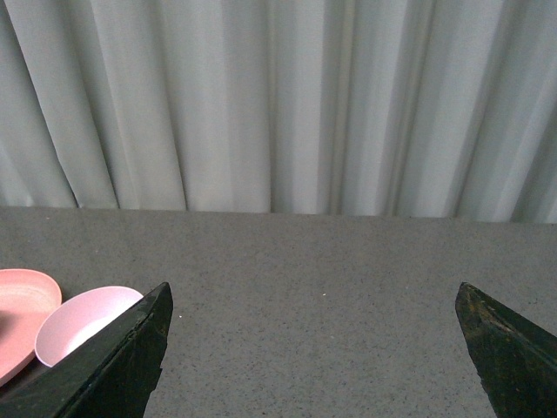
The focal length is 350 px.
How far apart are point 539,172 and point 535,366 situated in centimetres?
75.7

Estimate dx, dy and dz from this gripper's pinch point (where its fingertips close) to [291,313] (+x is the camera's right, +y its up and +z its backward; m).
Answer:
(0.009, -0.115, -0.374)

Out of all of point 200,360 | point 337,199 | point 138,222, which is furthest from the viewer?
point 337,199

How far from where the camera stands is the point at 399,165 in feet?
2.27

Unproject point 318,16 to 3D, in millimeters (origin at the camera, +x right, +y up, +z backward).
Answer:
(60, 301, -527)

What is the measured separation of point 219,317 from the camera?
1.541 ft

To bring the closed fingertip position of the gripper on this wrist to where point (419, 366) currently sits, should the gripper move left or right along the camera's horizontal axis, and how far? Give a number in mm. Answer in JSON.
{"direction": "right", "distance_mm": 157}

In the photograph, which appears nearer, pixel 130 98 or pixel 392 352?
pixel 392 352

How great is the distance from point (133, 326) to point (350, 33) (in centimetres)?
61.2

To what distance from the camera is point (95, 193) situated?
704 mm

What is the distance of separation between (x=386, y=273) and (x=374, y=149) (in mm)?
239

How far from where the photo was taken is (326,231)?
0.66 meters

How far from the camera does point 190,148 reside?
66.1 cm

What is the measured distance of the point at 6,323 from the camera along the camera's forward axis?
45.5cm

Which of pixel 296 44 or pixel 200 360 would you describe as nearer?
pixel 200 360

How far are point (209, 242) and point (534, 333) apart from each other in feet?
1.89

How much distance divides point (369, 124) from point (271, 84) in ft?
0.63

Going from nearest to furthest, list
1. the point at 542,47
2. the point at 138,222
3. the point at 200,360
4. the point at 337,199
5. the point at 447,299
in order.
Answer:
the point at 200,360, the point at 447,299, the point at 542,47, the point at 138,222, the point at 337,199

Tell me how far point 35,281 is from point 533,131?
84.5 centimetres

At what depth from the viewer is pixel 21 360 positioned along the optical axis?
14.92 inches

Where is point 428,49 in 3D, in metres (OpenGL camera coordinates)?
(0.257, 0.282, -0.590)

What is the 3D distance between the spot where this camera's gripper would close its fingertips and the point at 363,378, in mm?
345

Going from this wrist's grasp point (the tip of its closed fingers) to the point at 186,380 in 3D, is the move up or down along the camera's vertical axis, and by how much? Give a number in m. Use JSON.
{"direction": "down", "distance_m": 0.166}

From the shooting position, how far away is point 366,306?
48.5cm

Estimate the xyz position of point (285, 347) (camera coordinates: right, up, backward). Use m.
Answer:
(0.007, -0.166, -0.426)

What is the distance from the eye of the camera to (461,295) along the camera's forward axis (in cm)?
9.8

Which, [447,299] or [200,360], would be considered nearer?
[200,360]
